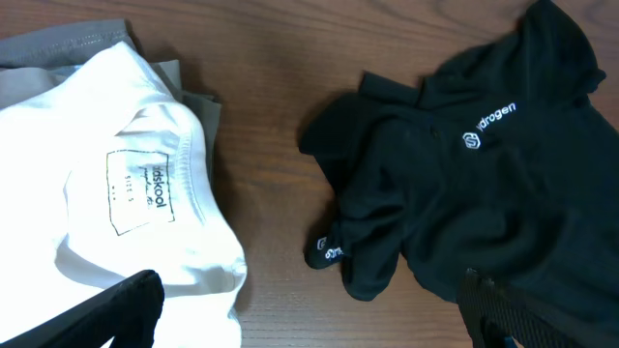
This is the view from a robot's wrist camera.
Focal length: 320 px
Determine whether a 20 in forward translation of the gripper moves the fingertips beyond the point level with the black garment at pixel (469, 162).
yes
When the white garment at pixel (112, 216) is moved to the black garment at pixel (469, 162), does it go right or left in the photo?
right
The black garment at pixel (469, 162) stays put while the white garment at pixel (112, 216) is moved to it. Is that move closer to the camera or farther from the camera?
farther
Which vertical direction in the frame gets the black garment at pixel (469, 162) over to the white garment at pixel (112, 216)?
down
